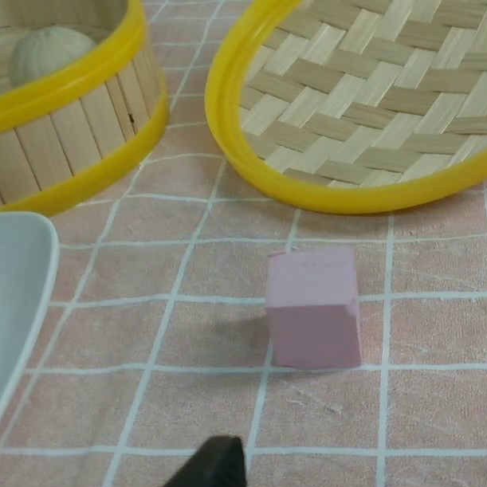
[request] how wide would u say the pink cube is
(Unit: cm)
[reply] about 3.5 cm
[request] In this picture, how far from the camera is the pink cube? (Unit: cm)
[reply] about 26.9 cm
